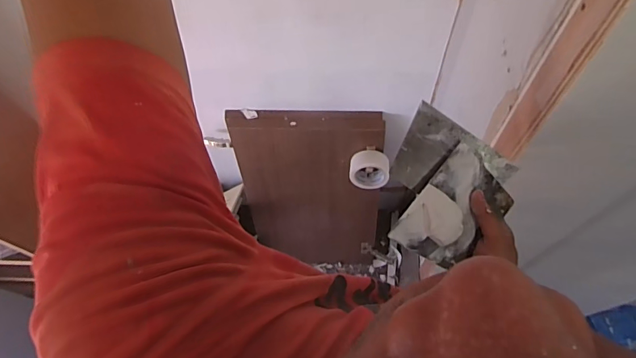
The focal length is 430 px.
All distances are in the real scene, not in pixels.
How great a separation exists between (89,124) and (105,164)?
2.3 centimetres

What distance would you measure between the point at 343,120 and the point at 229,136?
309mm

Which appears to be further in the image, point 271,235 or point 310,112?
point 271,235

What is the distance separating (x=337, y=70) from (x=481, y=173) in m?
0.505

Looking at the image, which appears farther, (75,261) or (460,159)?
(460,159)

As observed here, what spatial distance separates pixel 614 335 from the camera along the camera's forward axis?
1.981 metres

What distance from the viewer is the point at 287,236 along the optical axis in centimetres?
143.4

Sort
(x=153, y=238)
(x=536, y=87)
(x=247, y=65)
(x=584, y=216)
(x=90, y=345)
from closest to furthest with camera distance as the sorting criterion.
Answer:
(x=90, y=345)
(x=153, y=238)
(x=536, y=87)
(x=584, y=216)
(x=247, y=65)

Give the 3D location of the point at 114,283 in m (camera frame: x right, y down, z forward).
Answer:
(-0.095, 0.049, 0.202)

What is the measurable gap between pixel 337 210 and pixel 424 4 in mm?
704

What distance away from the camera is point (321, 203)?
1.301 metres

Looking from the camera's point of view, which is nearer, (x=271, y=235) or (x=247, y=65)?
(x=247, y=65)

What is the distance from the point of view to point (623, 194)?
669mm

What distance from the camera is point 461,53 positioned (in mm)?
898

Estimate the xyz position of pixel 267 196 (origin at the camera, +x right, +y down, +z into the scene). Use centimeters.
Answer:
(-14.9, 5.3, 127.7)

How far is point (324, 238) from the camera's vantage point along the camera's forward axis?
1.437 metres

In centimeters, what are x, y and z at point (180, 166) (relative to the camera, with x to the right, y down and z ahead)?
(-8.0, -0.7, 25.1)

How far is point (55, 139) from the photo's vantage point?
224 mm

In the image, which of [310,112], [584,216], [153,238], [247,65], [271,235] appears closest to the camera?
[153,238]

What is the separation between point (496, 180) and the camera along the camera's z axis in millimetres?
528

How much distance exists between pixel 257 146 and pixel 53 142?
0.904m

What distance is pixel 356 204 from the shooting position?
1283mm
